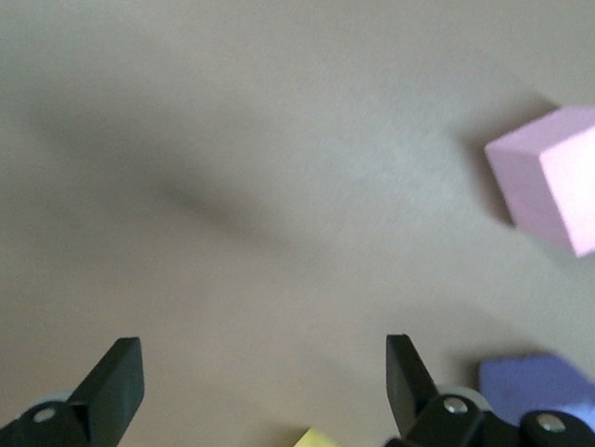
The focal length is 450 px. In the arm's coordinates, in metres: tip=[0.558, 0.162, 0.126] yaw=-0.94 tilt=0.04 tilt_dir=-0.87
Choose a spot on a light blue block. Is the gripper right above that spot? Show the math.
Light blue block: at (518, 385)
Going straight down, the gripper lands at: (268, 250)
Error right in the picture ~ 0.156 m
Error up in the picture ~ -0.087 m
Picture right, in the arm's axes = (cos(yaw), sin(yaw)) = (cos(-0.94), sin(-0.94)) = (0.590, -0.808)
Picture up, in the arm's axes = (-sin(yaw), cos(yaw)) = (0.808, 0.590)
Move = error right * picture right + error up * picture up = 0.156 * (0.590, -0.808) + (-0.087) * (0.808, 0.590) = (0.022, -0.177) m
New position = tip + move = (0.558, 0.162) + (0.022, -0.177) = (0.580, -0.015) m
Length of the move = sqrt(0.022**2 + (-0.177)**2) = 0.178 m
Lined up (within 0.02 m)? 0.178 >= 0.02, so no
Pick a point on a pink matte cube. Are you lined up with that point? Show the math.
Pink matte cube: at (578, 172)
Going straight down, the gripper lands at: (268, 250)
Error right in the picture ~ 0.165 m
Error up in the picture ~ 0.053 m
Picture right, in the arm's axes = (cos(yaw), sin(yaw)) = (cos(-0.94), sin(-0.94)) = (0.590, -0.808)
Picture up, in the arm's axes = (-sin(yaw), cos(yaw)) = (0.808, 0.590)
Move = error right * picture right + error up * picture up = 0.165 * (0.590, -0.808) + 0.053 * (0.808, 0.590) = (0.140, -0.102) m
New position = tip + move = (0.558, 0.162) + (0.140, -0.102) = (0.698, 0.060) m
Length of the move = sqrt(0.140**2 + (-0.102)**2) = 0.173 m
Lined up (within 0.02 m)? 0.173 >= 0.02, so no
